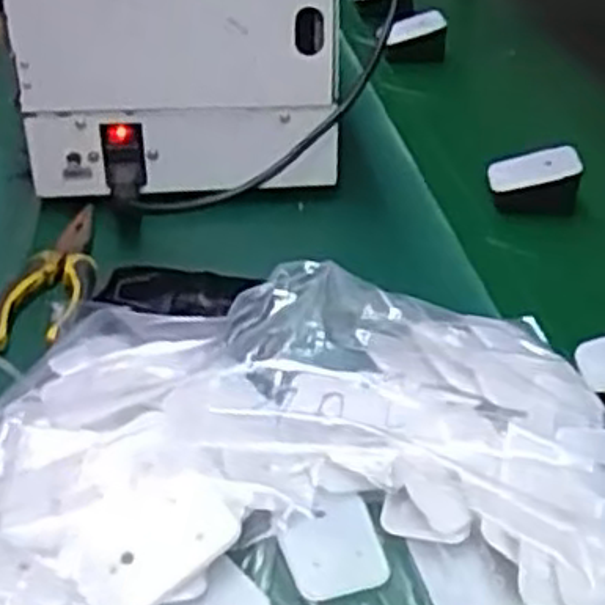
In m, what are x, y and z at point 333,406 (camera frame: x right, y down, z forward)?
(0.015, 0.047, 0.452)

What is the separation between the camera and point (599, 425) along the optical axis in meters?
0.483

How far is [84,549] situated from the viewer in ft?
1.392

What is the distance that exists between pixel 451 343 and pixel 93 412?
184mm

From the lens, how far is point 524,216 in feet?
2.432

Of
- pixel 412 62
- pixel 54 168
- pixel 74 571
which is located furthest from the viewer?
pixel 412 62

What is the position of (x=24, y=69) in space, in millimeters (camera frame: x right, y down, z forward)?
(-178, -152, 655)

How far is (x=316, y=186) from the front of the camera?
724 millimetres

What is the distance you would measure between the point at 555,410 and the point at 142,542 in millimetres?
208

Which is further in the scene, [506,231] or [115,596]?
[506,231]

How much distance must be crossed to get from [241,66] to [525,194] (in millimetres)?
232

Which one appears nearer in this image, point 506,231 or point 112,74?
point 112,74

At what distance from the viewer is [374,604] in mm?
434

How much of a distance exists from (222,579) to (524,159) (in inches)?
16.82

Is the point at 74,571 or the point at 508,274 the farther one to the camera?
the point at 508,274

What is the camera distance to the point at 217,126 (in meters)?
0.688

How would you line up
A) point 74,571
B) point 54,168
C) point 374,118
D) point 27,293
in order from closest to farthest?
point 74,571 < point 27,293 < point 54,168 < point 374,118

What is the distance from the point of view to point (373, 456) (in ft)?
1.490

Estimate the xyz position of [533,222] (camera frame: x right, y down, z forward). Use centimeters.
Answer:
(18.0, -6.2, 74.0)

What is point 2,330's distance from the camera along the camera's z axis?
583mm

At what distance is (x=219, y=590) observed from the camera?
1.415 feet

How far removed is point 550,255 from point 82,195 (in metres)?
0.348

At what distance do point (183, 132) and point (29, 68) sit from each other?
0.347 ft
